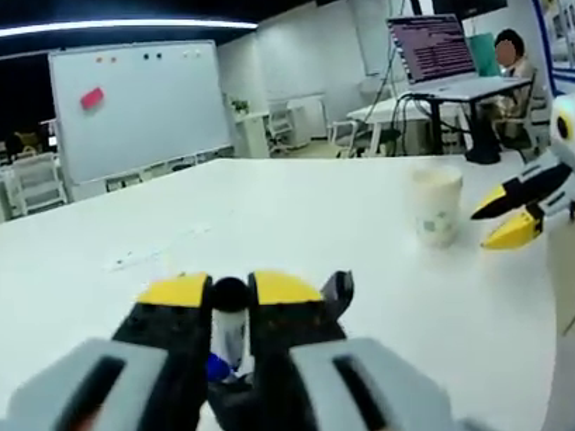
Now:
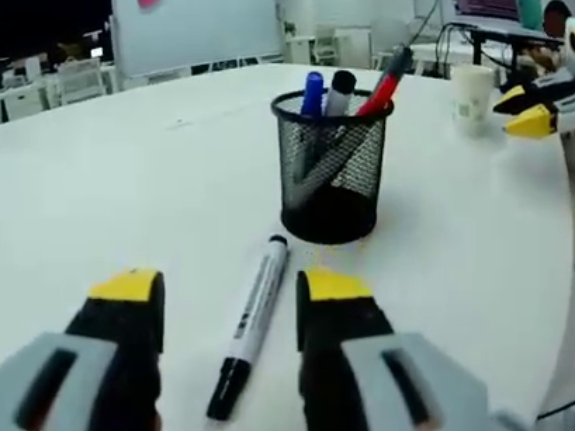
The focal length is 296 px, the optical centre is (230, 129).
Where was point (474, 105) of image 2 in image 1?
[441, 219]
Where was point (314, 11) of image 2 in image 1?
[265, 85]
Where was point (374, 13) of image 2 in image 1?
[325, 78]
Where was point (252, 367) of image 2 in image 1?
out of view
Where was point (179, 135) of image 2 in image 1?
[116, 283]
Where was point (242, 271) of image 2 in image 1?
out of view
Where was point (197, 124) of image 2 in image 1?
[136, 265]
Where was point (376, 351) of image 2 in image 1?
on the gripper
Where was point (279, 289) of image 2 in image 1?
out of view
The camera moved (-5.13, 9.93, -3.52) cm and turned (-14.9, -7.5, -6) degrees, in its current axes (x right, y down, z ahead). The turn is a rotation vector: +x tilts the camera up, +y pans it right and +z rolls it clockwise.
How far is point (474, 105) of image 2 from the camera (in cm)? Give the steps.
Same point in image 1: (441, 219)
Lens distortion: too large to triangulate
Estimated depth ≈ 30.8 cm
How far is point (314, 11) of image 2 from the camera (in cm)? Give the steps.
Same point in image 1: (265, 85)
Lens distortion: too large to triangulate
Estimated depth ≈ 559.6 cm
